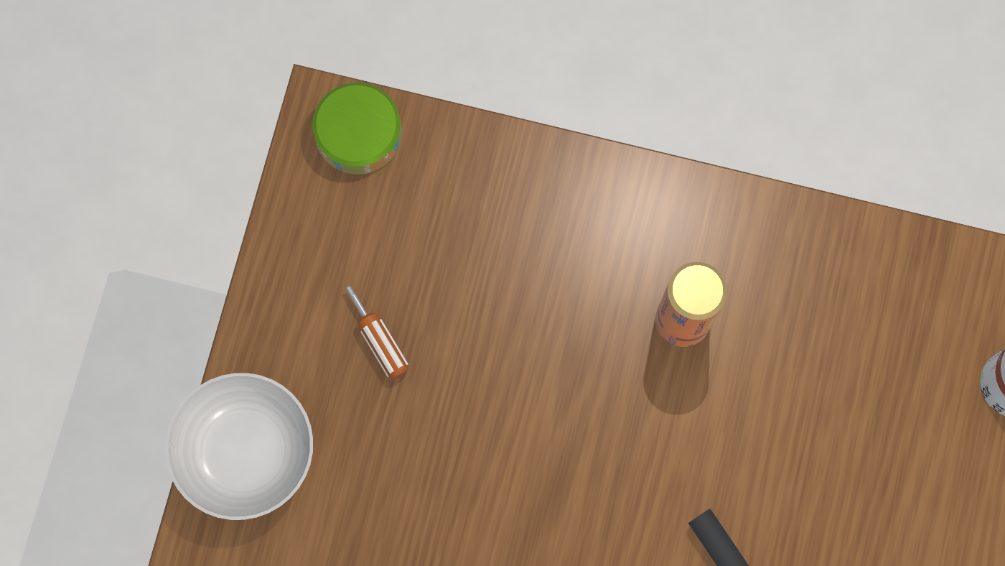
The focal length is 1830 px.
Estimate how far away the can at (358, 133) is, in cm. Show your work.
Physical span ≈ 8.9 cm
Endpoints: (346, 84), (368, 172)
Span in the image = √((368 - 346)² + (172 - 84)²) = 91 px
Depth = focal length × physical span / span in the image = 1830 × 8.9 / 91 = 179.0 cm
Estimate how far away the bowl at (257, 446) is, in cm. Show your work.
Physical span ≈ 13.6 cm
Endpoints: (165, 446), (312, 446)
Span in the image = 312 - 165 = 147 px
Depth = focal length × physical span / span in the image = 1830 × 13.6 / 147 = 169.3 cm
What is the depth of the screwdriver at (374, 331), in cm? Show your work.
Physical span ≈ 10.2 cm
Endpoints: (348, 287), (401, 376)
Span in the image = √((401 - 348)² + (376 - 287)²) = 104 px
Depth = focal length × physical span / span in the image = 1830 × 10.2 / 104 = 179.5 cm
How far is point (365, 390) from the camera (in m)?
1.74
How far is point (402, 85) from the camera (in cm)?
249.1
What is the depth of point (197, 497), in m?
1.69
